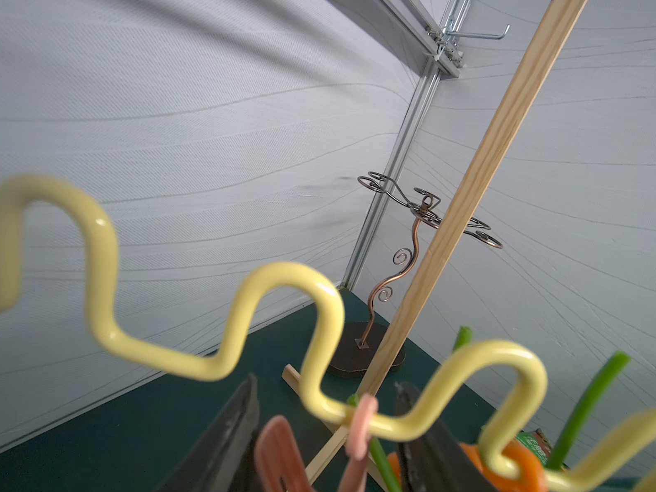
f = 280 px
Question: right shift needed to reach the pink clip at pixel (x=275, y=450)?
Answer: No

